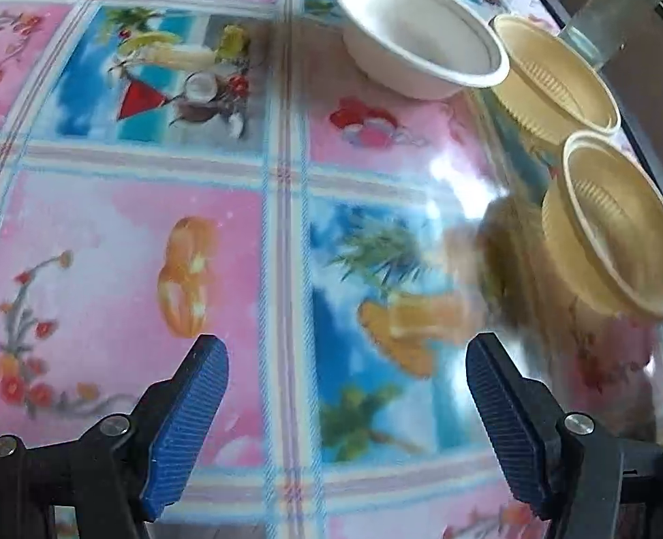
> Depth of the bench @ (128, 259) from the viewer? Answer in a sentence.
It's 15.9 cm away.
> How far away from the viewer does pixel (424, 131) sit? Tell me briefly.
Estimated at 24.7 cm.
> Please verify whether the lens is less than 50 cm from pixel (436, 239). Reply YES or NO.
YES
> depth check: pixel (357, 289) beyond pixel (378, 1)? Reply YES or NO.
NO
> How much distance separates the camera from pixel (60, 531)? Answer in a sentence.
It's about 10.8 cm away.
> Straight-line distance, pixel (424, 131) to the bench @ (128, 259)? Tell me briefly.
roughly 18.6 cm
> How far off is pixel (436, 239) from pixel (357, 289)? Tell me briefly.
roughly 5.6 cm
